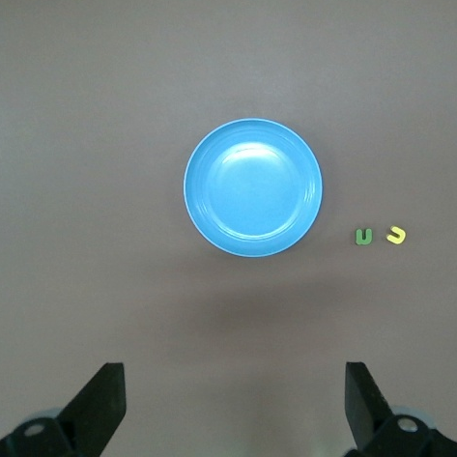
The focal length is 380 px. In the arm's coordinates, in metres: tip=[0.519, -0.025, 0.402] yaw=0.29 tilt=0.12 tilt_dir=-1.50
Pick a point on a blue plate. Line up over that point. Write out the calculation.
Blue plate: pixel (253, 177)
Where the gripper would land: (260, 215)
Gap right in the picture ≈ -0.008 m
Gap up in the picture ≈ 0.057 m
Picture right, in the arm's axes = (cos(yaw), sin(yaw)) = (cos(0.29), sin(0.29)) = (0.958, 0.286)
Picture up, in the arm's axes = (-sin(yaw), cos(yaw)) = (-0.286, 0.958)
Move = gap right × picture right + gap up × picture up = -0.008 × (0.958, 0.286) + 0.057 × (-0.286, 0.958) = (-0.024, 0.052) m
Target = tip + move = (0.519, -0.025) + (-0.024, 0.052) = (0.495, 0.027) m
Length of the move = √((-0.024)² + 0.052²) = 0.057 m
Already lined up (within 0.02 m)? 0.057 ≥ 0.02, so no
